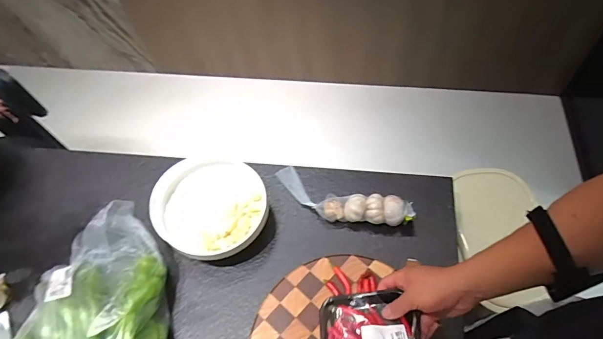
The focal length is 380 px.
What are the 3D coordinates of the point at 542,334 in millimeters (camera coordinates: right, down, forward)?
(269, 184, 391)

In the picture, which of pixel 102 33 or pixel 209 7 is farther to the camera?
pixel 102 33

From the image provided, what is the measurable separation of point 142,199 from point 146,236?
13.2cm

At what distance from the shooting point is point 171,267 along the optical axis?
28.97 inches

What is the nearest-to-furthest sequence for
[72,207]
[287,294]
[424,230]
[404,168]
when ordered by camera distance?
[287,294], [424,230], [72,207], [404,168]

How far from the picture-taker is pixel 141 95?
2.185m

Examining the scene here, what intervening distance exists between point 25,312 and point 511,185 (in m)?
1.054

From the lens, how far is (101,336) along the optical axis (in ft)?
1.935

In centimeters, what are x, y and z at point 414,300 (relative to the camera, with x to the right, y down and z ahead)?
(15.2, 17.5, 48.4)

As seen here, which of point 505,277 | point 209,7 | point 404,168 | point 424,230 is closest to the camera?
point 505,277

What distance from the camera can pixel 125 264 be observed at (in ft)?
2.180

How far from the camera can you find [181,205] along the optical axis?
716 millimetres

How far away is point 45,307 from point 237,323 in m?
0.304

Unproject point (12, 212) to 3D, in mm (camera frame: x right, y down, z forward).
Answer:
(-610, 93, 847)

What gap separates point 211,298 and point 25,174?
55.1cm

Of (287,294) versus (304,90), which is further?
(304,90)

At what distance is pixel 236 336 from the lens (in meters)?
0.656

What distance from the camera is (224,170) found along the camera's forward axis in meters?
0.744

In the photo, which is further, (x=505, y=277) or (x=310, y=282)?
(x=310, y=282)

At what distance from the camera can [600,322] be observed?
0.349 m

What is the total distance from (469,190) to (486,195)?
0.138 ft

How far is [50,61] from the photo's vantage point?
2.287m

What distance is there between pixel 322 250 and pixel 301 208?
98 millimetres
